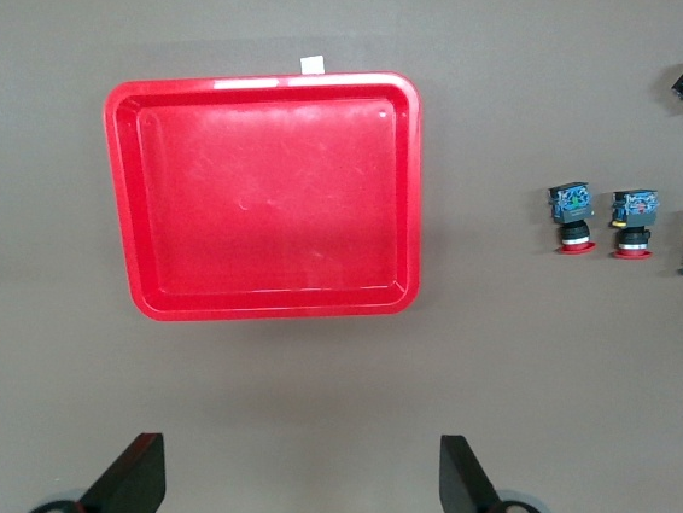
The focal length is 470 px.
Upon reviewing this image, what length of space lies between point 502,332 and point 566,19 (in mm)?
355

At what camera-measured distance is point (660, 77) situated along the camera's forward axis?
516 mm

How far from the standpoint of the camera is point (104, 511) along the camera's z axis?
0.365 ft

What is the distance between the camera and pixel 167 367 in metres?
0.580

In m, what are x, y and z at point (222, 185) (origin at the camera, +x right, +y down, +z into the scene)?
(-0.134, -0.080, 0.527)

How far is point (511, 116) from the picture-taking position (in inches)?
20.53

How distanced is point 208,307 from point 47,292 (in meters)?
0.201

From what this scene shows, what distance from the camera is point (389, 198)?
0.536m

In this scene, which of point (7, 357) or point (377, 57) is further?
point (7, 357)

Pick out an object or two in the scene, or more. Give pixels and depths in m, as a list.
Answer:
- red tray (266, 94): 0.494 m

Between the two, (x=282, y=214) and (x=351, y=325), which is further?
(x=351, y=325)

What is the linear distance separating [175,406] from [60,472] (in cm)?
19.4

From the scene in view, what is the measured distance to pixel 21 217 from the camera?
0.531 meters

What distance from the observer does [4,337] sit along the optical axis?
56.5 centimetres

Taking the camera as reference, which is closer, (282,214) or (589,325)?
(282,214)

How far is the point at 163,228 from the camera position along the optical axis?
21.14 inches

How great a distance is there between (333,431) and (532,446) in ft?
0.876

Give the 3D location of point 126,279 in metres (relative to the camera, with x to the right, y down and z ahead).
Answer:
(-0.257, 0.027, 0.551)
